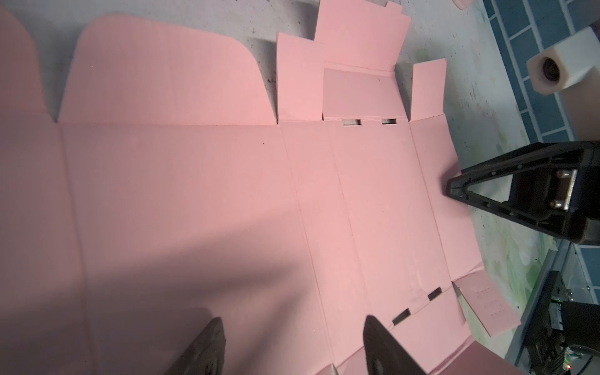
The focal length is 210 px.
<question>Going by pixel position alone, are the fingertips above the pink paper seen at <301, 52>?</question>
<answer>No</answer>
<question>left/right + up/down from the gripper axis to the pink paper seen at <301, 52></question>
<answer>8 mm right, 109 mm up</answer>
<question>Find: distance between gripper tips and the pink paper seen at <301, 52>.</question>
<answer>Approx. 146 mm</answer>
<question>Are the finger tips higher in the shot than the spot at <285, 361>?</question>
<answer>Yes</answer>
